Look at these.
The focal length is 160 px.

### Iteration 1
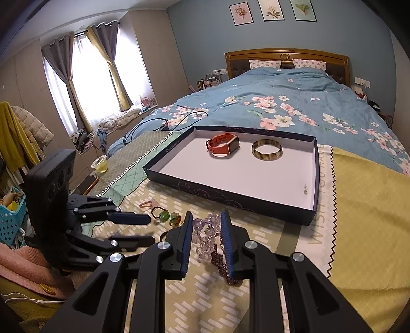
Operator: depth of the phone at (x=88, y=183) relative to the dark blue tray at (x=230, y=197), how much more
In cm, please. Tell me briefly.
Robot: That's about 15.4cm.
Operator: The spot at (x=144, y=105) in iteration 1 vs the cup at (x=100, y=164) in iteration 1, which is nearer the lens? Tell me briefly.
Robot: Should be the cup at (x=100, y=164) in iteration 1.

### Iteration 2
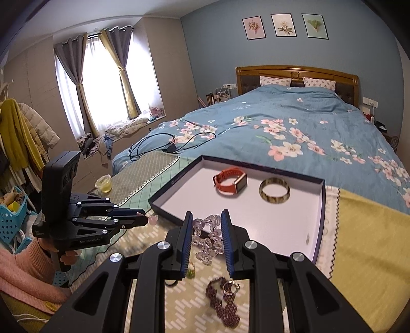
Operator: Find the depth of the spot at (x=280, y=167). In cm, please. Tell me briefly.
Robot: The camera is 46.6cm from the spot at (x=280, y=167).
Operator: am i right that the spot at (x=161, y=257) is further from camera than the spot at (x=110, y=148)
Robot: no
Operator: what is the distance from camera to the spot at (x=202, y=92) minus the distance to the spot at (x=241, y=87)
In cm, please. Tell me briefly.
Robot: 60.5cm.
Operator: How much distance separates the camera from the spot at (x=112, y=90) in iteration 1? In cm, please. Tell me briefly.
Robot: Depth: 195.2cm.
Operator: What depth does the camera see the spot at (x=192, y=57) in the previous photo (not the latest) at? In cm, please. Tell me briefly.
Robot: I'd say 222.4cm.
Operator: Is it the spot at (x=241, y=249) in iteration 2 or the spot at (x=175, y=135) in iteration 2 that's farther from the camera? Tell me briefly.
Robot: It's the spot at (x=175, y=135) in iteration 2.
